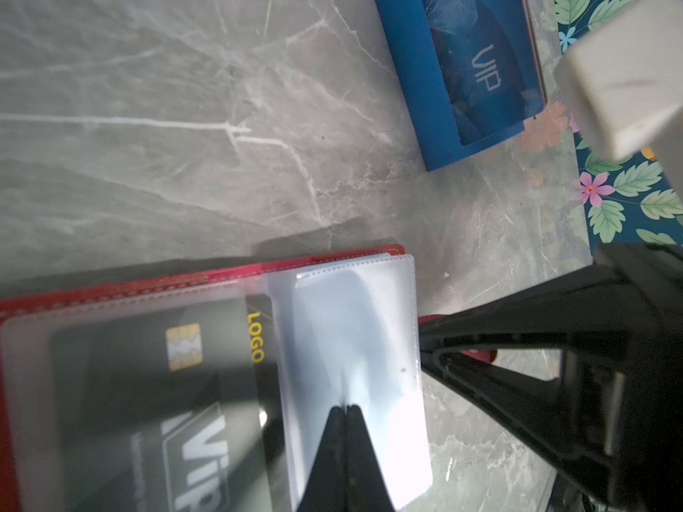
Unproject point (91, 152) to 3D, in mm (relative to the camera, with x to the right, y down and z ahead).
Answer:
(-69, -27, 82)

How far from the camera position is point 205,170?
0.100 metres

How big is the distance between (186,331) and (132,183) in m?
0.045

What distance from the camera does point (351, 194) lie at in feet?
0.463

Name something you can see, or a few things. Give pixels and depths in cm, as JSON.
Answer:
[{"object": "dark blue VIP card", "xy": [482, 75], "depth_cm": 16.2}, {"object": "black VIP credit card", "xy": [154, 376], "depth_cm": 7.5}, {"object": "small blue stand", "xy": [420, 88], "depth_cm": 17.0}]

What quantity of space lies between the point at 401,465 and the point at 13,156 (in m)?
0.163

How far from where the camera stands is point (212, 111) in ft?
0.338

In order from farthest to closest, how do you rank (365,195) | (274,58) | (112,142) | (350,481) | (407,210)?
1. (407,210)
2. (365,195)
3. (274,58)
4. (112,142)
5. (350,481)

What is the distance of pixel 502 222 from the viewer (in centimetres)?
25.4

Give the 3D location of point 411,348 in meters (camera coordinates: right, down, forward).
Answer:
(0.032, 0.040, 0.130)

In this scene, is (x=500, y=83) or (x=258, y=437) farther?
(x=500, y=83)

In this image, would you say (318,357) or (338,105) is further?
(338,105)

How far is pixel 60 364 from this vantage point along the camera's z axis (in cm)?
6.6

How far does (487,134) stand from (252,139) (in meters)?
0.137

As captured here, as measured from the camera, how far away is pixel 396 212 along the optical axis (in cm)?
16.1

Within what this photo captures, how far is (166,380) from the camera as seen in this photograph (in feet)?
0.250

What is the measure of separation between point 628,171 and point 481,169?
0.445 m

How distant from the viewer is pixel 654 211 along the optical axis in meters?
0.457
